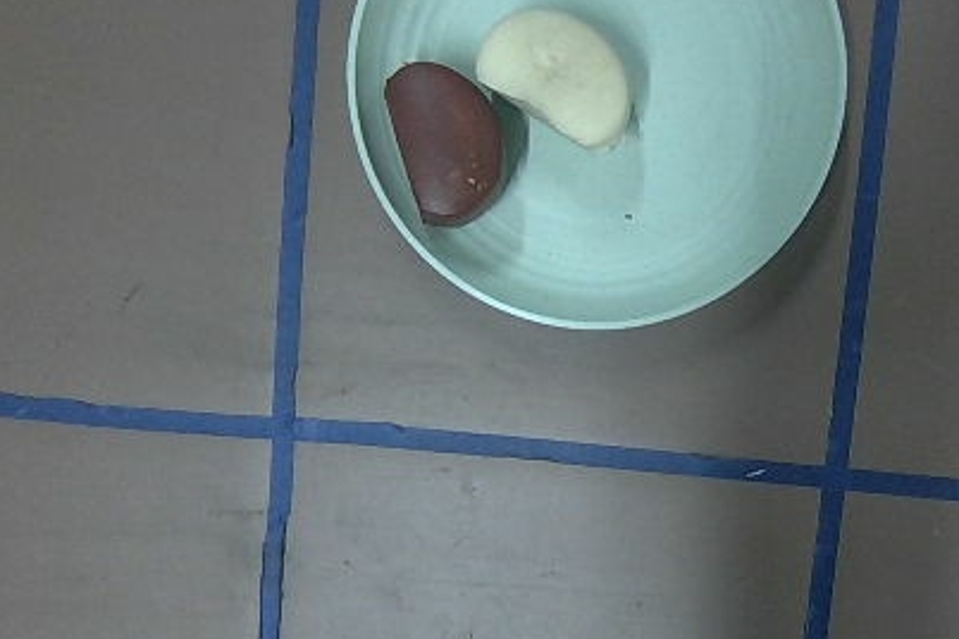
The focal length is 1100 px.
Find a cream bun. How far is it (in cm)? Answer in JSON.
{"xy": [557, 75], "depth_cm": 42.7}
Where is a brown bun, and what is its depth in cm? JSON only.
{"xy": [449, 144], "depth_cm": 42.9}
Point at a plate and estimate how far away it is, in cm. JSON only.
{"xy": [721, 103], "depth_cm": 46.5}
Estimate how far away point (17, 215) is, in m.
0.48
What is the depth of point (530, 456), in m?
0.48
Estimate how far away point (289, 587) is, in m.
0.49
